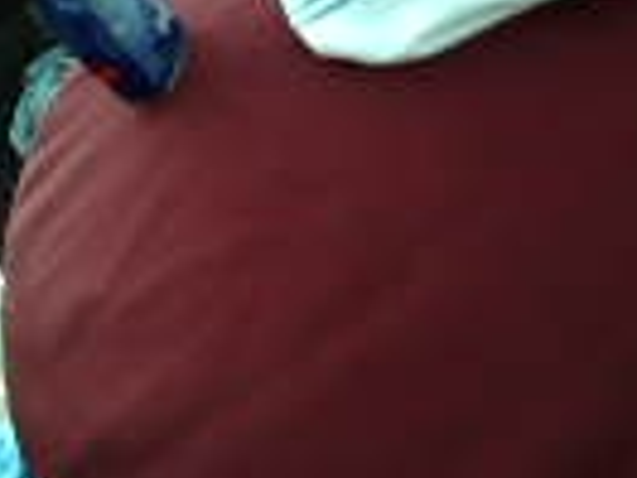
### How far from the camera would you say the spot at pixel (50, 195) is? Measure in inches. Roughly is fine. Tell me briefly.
Its depth is about 10 inches.

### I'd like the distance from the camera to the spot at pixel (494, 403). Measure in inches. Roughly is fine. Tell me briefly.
Its depth is about 5 inches.

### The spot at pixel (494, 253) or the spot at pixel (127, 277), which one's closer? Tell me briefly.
The spot at pixel (494, 253) is the nearer one.

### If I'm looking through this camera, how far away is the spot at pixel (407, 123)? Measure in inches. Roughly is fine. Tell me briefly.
It's 7 inches away.

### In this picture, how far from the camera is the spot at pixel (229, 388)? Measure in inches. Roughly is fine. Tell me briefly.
Roughly 6 inches.

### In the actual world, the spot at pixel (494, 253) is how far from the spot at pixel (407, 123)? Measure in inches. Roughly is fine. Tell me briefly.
Approximately 3 inches.

